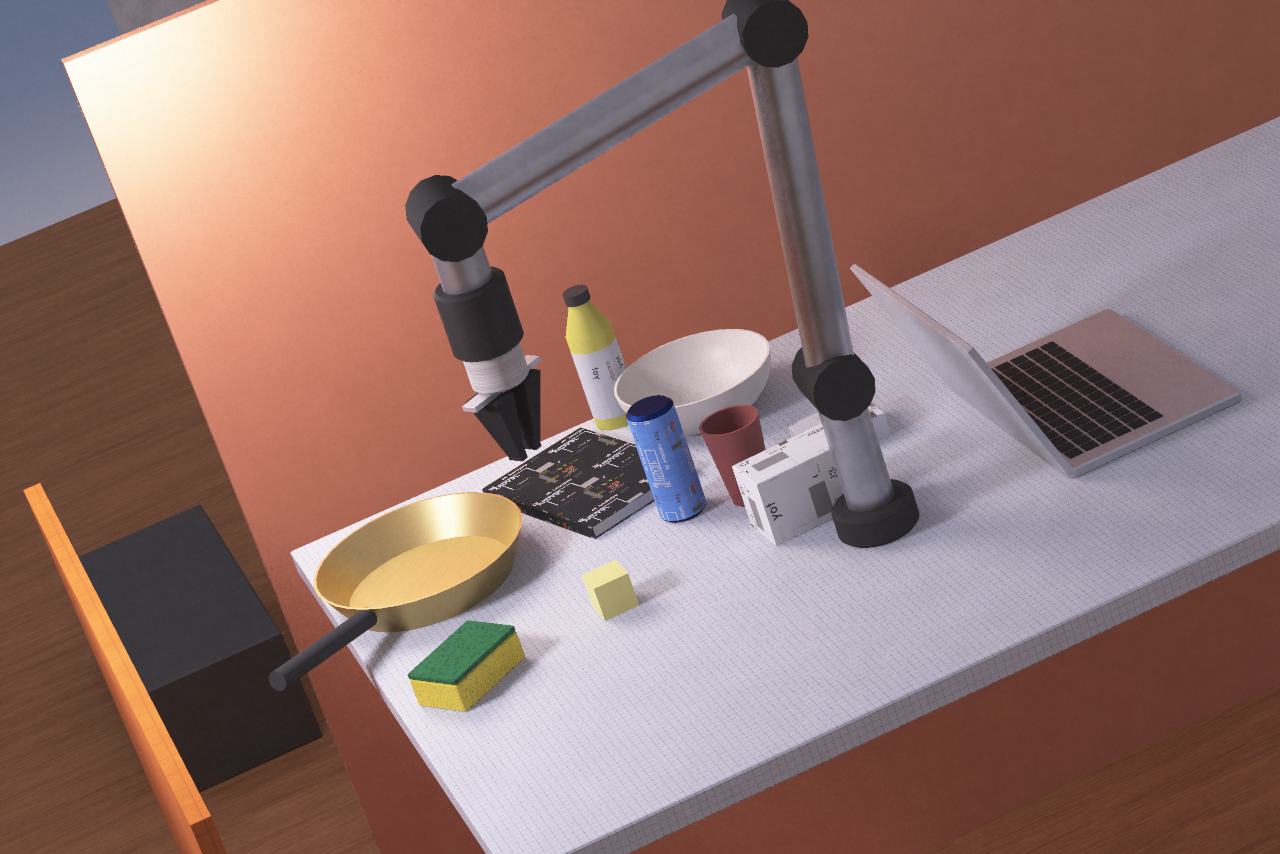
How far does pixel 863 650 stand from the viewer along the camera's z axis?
336.1cm

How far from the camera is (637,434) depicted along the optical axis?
3.679m

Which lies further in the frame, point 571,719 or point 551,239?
point 551,239

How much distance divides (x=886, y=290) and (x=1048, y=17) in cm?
85.5

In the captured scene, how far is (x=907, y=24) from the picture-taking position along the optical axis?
169.20 inches

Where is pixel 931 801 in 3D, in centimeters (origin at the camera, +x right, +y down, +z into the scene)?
(39.7, 51.1, 468.5)

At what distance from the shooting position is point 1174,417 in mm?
3567

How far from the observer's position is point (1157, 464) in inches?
138.36

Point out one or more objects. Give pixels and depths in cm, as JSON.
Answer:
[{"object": "book", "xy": [579, 483], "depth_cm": 384.6}, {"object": "bowl", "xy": [700, 374], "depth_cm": 399.1}]

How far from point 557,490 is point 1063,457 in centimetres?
61.8

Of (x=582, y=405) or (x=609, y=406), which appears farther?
(x=582, y=405)

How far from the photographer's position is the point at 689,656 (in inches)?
136.00

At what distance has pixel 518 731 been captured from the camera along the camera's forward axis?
3.424m

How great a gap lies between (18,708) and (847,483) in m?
2.760

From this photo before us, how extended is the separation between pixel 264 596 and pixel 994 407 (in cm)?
265.3

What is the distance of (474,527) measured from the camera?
3.834 metres

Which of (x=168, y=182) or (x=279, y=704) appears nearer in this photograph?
(x=168, y=182)

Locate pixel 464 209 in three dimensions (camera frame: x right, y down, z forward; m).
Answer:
(-0.168, -0.208, 3.290)
